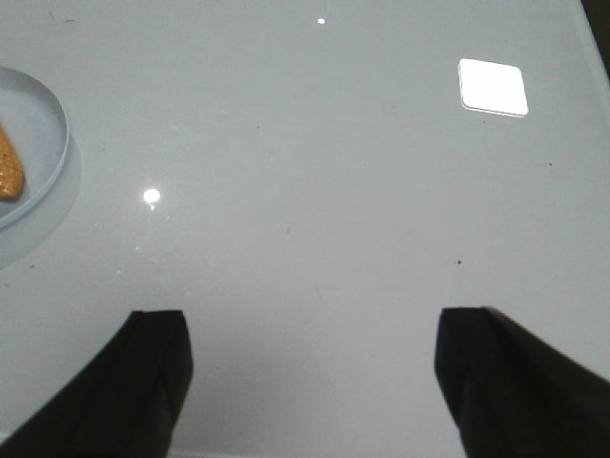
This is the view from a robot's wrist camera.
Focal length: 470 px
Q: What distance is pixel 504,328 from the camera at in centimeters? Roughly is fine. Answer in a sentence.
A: Pixel 504,328 lies at roughly 10 cm from the camera.
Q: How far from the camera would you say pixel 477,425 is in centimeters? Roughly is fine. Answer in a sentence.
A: The camera's distance to pixel 477,425 comes out to 9 cm.
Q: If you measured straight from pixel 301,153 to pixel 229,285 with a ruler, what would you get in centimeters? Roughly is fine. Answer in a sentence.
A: The 3D distance between pixel 301,153 and pixel 229,285 comes to 15 cm.
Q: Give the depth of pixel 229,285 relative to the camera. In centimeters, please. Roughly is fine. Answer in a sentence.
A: The z-distance from the camera to pixel 229,285 is 37 cm.
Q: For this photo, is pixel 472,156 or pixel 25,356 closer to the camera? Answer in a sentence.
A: Of pixel 472,156 and pixel 25,356, the shallower in depth is pixel 25,356.
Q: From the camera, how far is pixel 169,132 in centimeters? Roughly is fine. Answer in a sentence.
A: Measured from the camera, pixel 169,132 is 44 cm away.
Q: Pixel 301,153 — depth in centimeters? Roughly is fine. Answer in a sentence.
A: The depth at pixel 301,153 is 44 cm.
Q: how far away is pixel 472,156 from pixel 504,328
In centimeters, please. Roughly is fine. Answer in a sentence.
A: The vector from pixel 504,328 to pixel 472,156 has a length of 40 cm.
